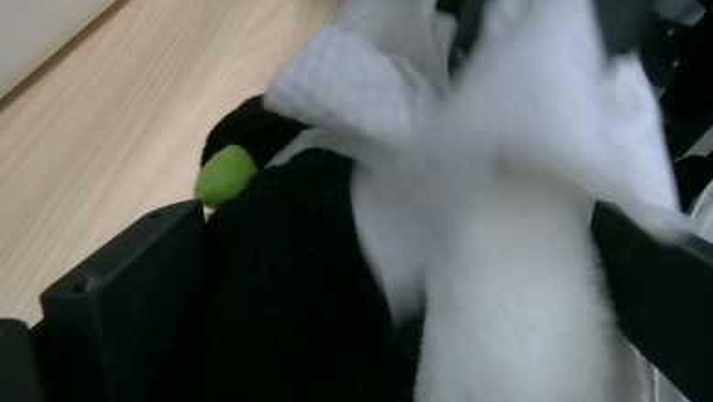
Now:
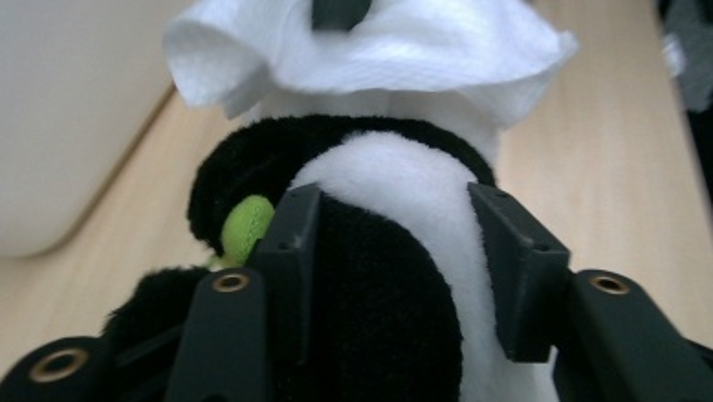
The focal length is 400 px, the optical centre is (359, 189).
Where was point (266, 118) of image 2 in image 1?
moved
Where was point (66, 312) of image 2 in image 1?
out of view
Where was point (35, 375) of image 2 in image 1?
on the gripper
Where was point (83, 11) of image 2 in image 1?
out of view
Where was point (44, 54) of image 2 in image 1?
out of view
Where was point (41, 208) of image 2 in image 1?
out of view
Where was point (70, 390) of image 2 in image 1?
on the gripper
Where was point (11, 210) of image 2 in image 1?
out of view
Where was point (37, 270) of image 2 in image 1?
out of view
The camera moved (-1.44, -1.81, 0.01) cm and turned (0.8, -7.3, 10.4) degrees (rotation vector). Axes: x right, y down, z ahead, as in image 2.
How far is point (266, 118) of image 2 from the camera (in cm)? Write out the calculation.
Match in image 1: it moved, so can't triangulate
Estimated depth ~ 13.3 cm
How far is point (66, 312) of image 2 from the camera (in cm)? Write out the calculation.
Match in image 1: out of view, so can't triangulate
Estimated depth ~ 24.0 cm
